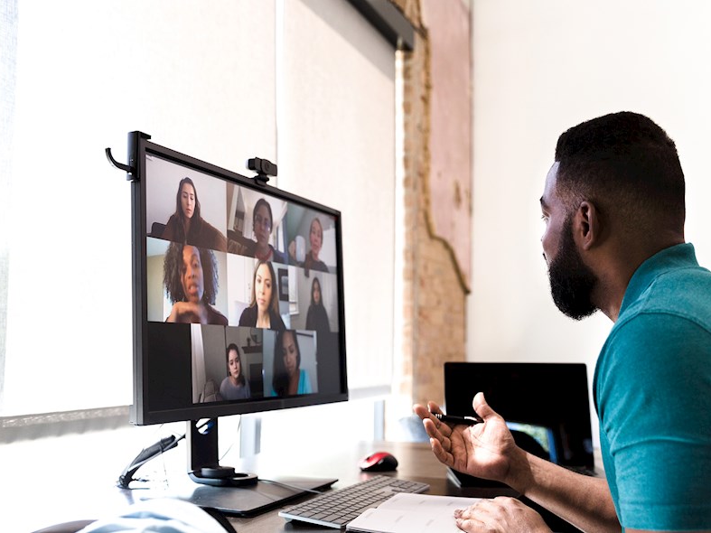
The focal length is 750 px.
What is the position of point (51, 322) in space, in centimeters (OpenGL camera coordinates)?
(-75, -14, -184)

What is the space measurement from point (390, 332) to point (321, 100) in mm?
1311

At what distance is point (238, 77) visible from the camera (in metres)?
2.66

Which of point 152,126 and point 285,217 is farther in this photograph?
point 152,126

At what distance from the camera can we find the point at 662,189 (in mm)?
1172

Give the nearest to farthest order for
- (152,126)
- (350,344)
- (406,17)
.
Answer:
(152,126), (350,344), (406,17)

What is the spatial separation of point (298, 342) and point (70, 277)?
0.65m

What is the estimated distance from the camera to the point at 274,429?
3.00 meters

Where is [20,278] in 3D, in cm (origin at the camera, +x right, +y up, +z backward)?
(-79, -3, -176)

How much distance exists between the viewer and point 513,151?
16.3 ft

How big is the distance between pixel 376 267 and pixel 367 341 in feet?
1.26

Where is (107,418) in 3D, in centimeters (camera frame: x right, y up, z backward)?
(-67, -41, -202)

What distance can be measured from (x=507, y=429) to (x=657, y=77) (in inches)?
147

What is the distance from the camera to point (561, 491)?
1.46 metres

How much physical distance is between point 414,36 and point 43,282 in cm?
294

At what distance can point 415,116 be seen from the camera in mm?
4211

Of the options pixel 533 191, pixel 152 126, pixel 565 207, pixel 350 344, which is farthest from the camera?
pixel 533 191

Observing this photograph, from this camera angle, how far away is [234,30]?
8.69 feet

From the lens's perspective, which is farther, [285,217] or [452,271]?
[452,271]

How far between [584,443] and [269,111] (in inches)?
65.3

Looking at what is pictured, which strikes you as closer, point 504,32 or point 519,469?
point 519,469

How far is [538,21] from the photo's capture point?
4921 mm

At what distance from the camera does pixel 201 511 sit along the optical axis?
2.98ft
